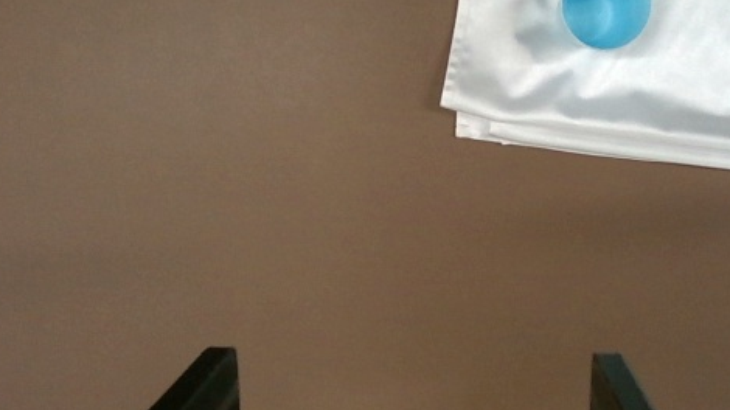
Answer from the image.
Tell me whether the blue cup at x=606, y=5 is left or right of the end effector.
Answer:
right
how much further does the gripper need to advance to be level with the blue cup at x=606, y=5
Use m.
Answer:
0.349
